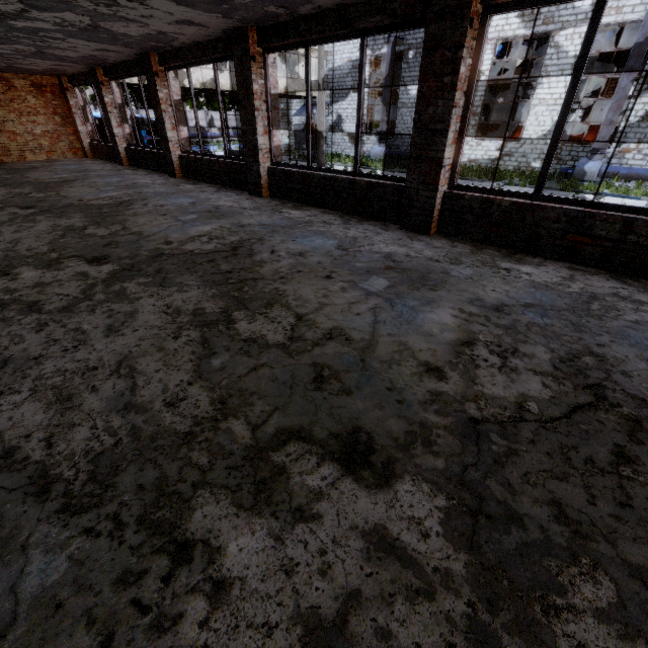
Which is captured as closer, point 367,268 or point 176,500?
point 176,500

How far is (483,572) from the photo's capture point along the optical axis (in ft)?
4.61

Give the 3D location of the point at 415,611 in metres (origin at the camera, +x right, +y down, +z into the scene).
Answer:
(0.37, 1.15, 1.29)

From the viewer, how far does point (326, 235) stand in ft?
18.0

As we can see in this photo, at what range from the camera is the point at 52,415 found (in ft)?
6.98

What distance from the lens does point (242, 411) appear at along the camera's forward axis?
2.17 metres

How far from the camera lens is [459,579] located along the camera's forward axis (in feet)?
4.54

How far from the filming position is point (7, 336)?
2891mm

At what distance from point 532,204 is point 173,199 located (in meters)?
7.41

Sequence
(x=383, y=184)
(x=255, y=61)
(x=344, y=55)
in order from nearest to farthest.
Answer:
(x=383, y=184) < (x=255, y=61) < (x=344, y=55)

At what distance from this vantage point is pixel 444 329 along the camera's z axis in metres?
3.04

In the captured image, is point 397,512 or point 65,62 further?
point 65,62

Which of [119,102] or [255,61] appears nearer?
[255,61]

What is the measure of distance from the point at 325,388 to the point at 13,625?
1782mm

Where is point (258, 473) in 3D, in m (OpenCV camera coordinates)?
(-0.36, 0.83, 1.79)

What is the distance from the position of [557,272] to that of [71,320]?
5600mm

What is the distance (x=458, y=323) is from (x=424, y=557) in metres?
2.15

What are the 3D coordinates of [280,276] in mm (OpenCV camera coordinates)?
(-535, -585, 4027)

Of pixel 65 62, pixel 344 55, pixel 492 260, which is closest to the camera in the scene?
pixel 492 260

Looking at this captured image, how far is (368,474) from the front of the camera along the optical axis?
1.79 meters

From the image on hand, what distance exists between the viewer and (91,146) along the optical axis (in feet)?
50.6

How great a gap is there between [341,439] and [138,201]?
7.99 metres

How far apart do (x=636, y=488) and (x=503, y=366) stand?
41.1 inches
